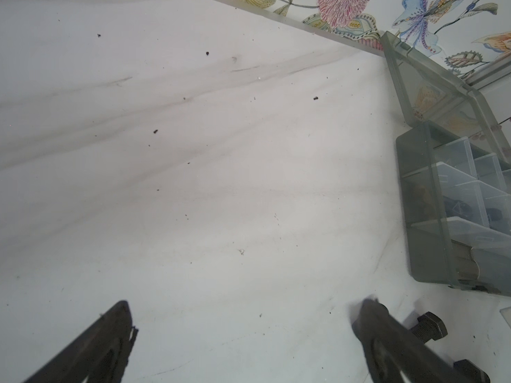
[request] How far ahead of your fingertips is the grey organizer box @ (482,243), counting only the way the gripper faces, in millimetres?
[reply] 184 mm from the fingertips.
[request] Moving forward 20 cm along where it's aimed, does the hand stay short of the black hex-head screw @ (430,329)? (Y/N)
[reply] N
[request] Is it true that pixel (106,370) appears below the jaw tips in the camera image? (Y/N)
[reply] Y.
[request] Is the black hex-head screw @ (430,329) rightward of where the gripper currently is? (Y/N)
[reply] Y
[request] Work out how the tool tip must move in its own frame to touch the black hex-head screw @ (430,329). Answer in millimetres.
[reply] The gripper should go 195 mm right, 153 mm down and 91 mm forward.
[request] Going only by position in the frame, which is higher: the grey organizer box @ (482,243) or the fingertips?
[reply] In the frame, the grey organizer box @ (482,243) appears higher than the fingertips.
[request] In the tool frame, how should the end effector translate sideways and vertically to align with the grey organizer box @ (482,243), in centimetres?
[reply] To center the grey organizer box @ (482,243) on the tool axis, the gripper moves 32 cm right and 12 cm down.
